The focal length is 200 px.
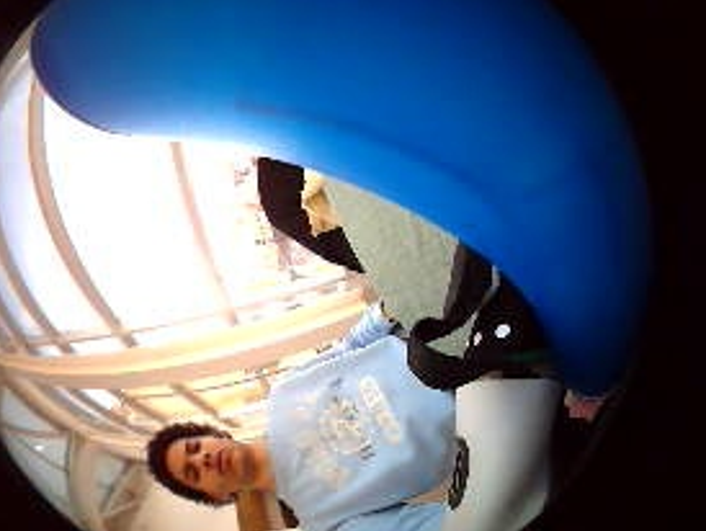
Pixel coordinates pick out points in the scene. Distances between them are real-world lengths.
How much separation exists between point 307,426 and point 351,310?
1.190 m

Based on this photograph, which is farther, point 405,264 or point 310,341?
point 310,341

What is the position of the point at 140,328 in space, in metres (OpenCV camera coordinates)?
(-1.856, 0.634, 1.103)

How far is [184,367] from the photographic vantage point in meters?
0.987

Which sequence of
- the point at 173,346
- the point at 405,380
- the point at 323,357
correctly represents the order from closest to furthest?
the point at 405,380 → the point at 323,357 → the point at 173,346

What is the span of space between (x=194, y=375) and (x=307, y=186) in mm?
1520

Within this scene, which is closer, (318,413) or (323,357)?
(318,413)

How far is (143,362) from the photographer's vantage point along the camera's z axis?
2.993 feet

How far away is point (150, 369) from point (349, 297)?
166.6 centimetres

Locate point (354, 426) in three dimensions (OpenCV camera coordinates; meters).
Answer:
(0.017, 0.317, 0.333)

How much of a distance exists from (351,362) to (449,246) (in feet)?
1.123

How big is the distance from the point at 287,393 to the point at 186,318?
1.537m

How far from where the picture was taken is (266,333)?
1.356 meters

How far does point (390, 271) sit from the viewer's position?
0.330m

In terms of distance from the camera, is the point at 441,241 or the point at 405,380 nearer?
the point at 441,241

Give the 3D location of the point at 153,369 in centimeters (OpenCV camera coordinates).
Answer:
(-136.7, 80.8, 86.9)

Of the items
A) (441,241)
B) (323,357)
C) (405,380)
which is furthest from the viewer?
(323,357)

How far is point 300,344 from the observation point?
4.457 ft

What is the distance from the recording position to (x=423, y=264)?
262 millimetres

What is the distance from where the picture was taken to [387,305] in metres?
0.363

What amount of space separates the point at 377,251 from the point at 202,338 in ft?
5.013

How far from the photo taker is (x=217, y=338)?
1217 mm

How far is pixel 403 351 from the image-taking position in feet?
1.290
